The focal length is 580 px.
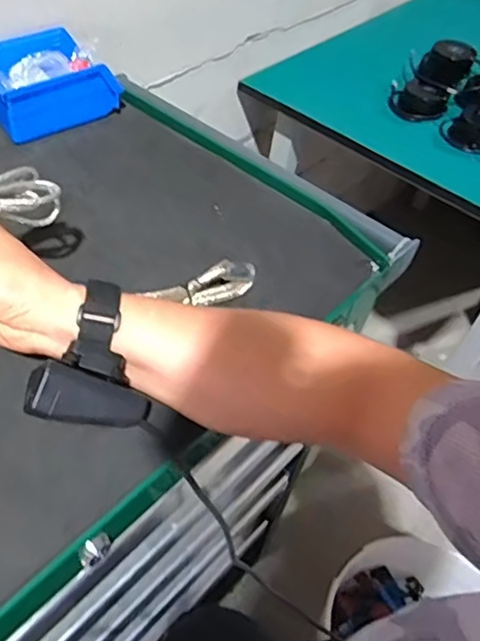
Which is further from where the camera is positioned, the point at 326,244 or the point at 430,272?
the point at 430,272

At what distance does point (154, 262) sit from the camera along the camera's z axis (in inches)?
19.99

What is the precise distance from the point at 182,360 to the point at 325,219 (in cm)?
25.0

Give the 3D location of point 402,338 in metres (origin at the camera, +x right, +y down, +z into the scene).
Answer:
(0.410, 0.038, 1.593)

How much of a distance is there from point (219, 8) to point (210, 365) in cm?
71.7

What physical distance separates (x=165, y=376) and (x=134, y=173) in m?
0.28

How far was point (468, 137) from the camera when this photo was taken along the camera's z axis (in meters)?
0.92

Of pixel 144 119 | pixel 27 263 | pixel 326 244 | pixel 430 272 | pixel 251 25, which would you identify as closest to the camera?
pixel 27 263

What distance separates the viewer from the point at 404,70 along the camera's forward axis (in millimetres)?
1010

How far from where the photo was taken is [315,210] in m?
0.57

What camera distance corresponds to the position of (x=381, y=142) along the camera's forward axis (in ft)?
2.90

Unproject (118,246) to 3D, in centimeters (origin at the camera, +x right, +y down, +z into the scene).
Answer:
(-11.3, -6.9, 51.6)

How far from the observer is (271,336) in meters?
0.39

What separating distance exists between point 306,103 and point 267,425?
67.2 centimetres

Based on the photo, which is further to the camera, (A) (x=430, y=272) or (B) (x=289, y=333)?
(A) (x=430, y=272)

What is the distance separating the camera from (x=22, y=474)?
367 mm

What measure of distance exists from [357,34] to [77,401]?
40.14 inches

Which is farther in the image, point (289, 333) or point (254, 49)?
point (254, 49)

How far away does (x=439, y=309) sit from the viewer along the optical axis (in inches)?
68.78

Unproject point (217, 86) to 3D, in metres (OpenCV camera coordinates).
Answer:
(-0.044, -0.426, 1.018)

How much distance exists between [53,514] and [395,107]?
32.92 inches

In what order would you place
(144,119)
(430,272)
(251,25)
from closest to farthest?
(144,119) < (251,25) < (430,272)

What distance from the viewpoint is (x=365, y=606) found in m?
1.00
